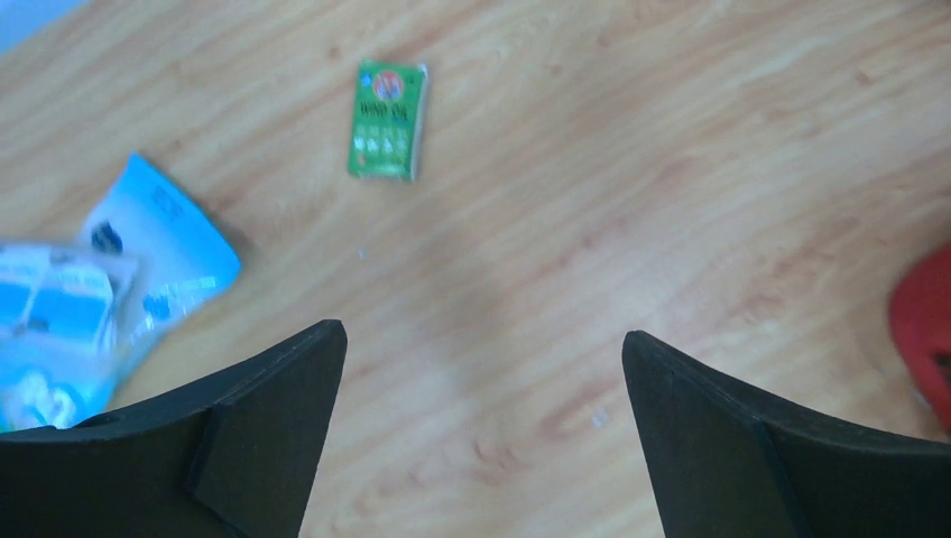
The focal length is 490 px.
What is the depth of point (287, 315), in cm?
27.5
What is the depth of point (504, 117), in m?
0.267
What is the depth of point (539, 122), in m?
0.267
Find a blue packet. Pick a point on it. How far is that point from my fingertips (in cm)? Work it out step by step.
Where the fingertips would meet: at (481, 334), depth ~ 14.9 cm
Blue packet: at (97, 296), depth ~ 24.7 cm
Ahead = object depth - fingertip depth = 24.7 - 14.9 = 9.8 cm
Right of the fingertips ~ -19.9 cm
Down from the fingertips ~ -0.7 cm
Total distance = sqrt(ahead**2 + right**2 + down**2) = sqrt(9.8**2 + (-19.9)**2 + (-0.7)**2) = 22.2 cm
